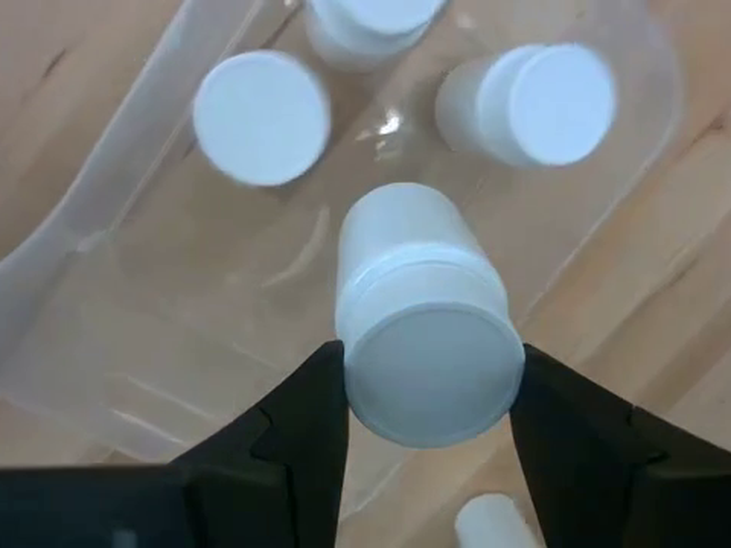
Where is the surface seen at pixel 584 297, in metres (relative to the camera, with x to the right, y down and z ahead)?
(0.116, 0.013, 0.257)

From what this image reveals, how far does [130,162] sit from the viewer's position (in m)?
0.206

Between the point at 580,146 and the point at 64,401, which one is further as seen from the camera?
the point at 64,401

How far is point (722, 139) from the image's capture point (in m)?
0.240

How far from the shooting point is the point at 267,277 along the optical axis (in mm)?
230

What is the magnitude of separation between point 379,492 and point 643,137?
0.764ft

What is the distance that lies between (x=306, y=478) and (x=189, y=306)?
0.175m

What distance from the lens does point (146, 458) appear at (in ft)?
0.821

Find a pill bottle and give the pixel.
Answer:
[422, 311]

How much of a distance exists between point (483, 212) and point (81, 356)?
19.9 centimetres

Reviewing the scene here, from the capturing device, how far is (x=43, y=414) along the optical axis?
235 mm

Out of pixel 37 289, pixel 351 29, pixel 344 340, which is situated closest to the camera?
pixel 344 340

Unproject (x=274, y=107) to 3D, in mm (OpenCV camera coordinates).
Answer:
(-25, -46, 137)

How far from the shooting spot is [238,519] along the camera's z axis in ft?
0.153

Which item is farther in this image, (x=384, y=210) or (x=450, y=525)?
(x=450, y=525)

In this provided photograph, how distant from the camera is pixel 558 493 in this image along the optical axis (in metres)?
0.078

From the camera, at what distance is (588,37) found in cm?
21.7

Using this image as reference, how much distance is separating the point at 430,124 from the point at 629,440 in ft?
0.590
